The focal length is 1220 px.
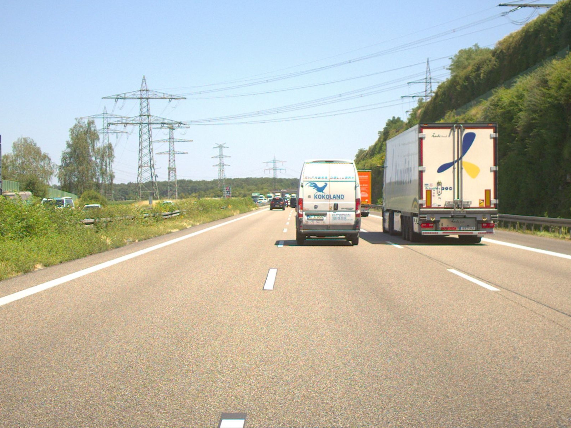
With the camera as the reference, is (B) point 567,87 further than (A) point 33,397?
Yes

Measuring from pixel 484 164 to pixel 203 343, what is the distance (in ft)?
89.8

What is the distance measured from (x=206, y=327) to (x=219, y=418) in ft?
19.0

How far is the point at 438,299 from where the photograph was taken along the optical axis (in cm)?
1816

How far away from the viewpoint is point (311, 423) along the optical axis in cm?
819

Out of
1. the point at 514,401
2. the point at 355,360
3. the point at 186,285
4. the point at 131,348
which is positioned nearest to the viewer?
the point at 514,401

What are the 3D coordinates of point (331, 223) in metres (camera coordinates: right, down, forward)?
(1.40, 0.30, 37.53)

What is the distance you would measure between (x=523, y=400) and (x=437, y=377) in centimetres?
130

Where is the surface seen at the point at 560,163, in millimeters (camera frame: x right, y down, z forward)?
(14607, -2640, 64957)

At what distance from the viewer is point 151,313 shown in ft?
51.4

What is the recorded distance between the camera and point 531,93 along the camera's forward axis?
252 ft

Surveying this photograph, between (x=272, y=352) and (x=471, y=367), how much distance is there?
2.04m

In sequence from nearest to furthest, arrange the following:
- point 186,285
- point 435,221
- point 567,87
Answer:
1. point 186,285
2. point 435,221
3. point 567,87

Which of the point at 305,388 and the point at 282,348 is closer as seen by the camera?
the point at 305,388

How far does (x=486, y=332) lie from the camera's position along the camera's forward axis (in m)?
13.8

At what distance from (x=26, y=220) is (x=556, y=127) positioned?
4244 centimetres

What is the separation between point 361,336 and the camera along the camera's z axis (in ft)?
43.7

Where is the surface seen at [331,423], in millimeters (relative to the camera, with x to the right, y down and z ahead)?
(305, 1392, 8187)

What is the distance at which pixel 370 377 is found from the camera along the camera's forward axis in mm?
10320

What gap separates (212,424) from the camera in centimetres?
827

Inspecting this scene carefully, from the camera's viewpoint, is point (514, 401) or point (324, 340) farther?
point (324, 340)

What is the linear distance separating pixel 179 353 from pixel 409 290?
859 cm

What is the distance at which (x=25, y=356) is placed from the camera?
11.5 meters
